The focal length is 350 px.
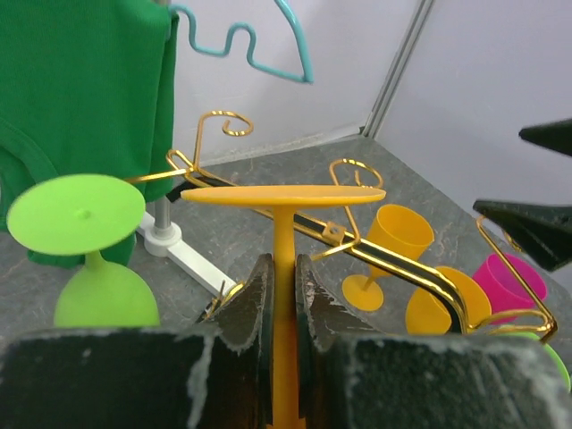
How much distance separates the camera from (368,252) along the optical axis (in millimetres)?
263

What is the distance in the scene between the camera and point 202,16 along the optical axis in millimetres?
556

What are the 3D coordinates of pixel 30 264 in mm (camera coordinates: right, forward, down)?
(-374, 494, 72)

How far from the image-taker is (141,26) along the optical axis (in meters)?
0.254

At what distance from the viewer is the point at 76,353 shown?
3.2 cm

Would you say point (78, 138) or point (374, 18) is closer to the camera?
point (78, 138)

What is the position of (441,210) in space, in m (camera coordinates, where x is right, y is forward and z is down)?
(0.368, 0.851, -0.008)

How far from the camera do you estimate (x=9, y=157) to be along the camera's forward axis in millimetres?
306

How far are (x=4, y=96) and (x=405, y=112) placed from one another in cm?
92.4

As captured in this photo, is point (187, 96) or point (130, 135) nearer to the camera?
point (130, 135)

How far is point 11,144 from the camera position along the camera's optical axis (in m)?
0.295

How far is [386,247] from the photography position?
48.0 centimetres

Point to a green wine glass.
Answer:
[76, 214]

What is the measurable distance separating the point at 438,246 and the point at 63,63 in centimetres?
71.0

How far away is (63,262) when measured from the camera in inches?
15.33

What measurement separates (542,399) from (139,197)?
0.239m

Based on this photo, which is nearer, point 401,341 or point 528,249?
point 401,341

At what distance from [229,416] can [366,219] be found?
718 mm
